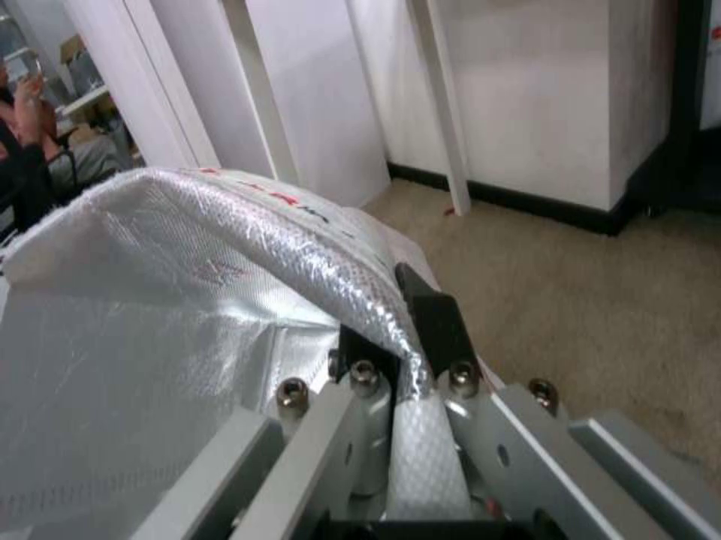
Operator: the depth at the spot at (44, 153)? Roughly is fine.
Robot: It's about 185 centimeters away.
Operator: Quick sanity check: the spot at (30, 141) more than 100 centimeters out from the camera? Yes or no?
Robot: yes
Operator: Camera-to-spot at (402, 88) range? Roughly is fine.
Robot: Maybe 131 centimeters.
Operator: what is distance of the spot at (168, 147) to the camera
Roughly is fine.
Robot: Depth: 107 centimeters.
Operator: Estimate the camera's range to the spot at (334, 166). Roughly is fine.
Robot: Its depth is about 144 centimeters.
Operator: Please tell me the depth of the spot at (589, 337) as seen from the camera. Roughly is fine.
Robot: Its depth is about 73 centimeters.
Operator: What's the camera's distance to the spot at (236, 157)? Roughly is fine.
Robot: I'd say 123 centimeters.
